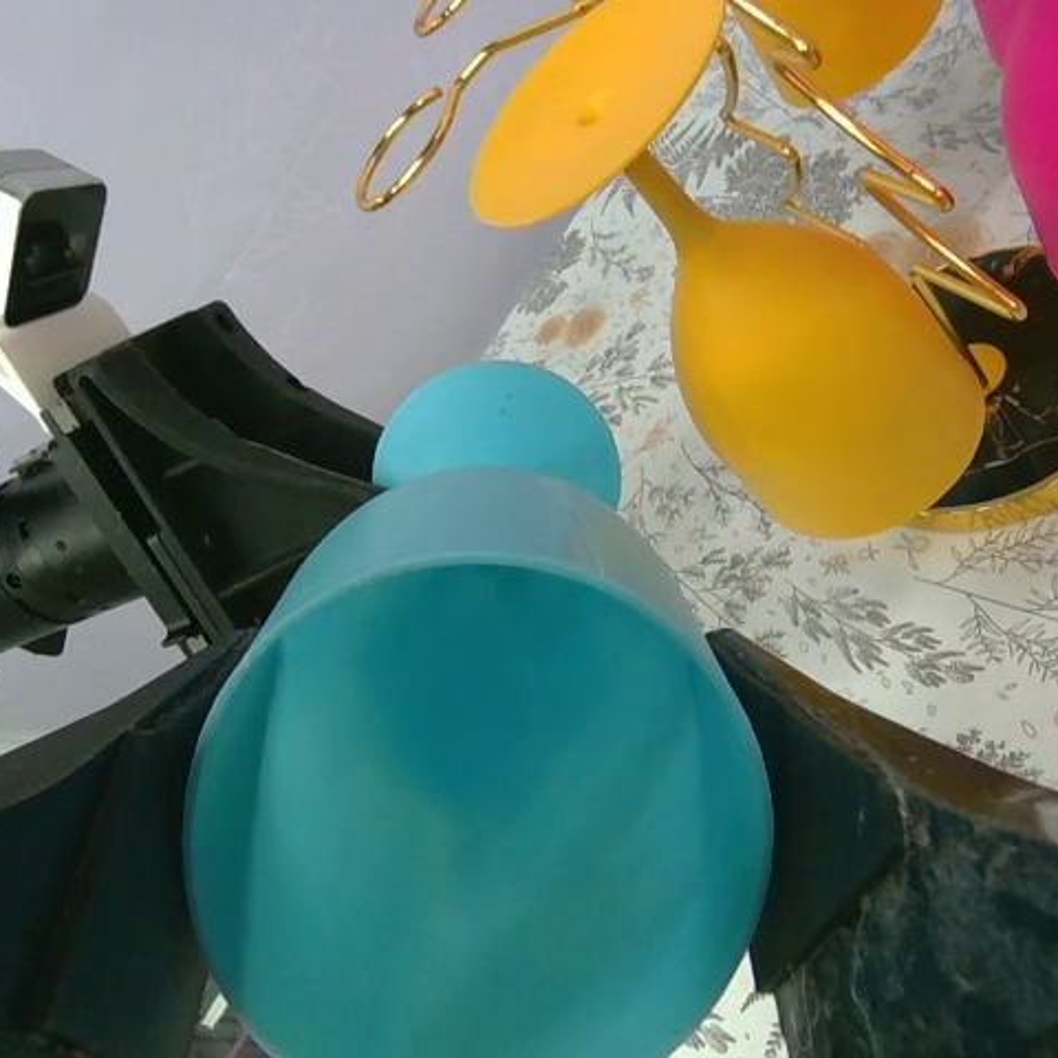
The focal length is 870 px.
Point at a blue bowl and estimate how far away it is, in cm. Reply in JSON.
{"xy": [477, 803], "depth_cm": 12.4}
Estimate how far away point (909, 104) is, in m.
0.559
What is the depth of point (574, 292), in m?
0.735
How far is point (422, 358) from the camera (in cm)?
83.5
